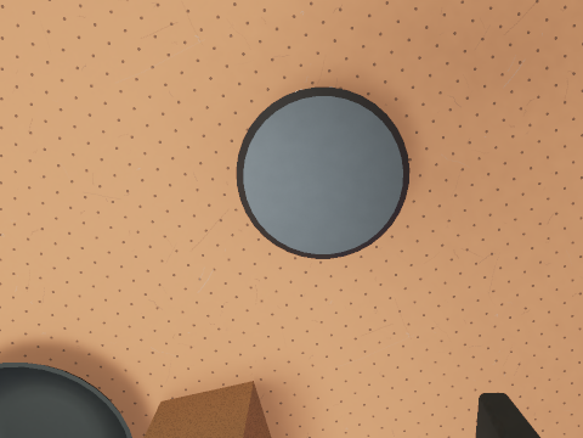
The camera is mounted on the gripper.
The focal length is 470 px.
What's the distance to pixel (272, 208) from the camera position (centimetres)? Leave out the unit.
22.9

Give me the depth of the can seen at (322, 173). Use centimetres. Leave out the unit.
22.4

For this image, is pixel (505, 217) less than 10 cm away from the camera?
No

